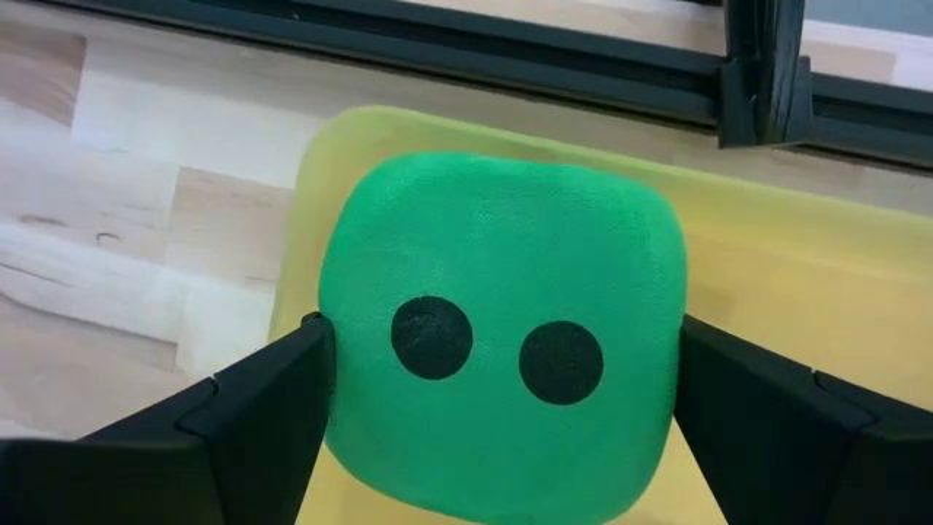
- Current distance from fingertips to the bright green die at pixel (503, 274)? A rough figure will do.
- About 2 cm from the bright green die at pixel (503, 274).
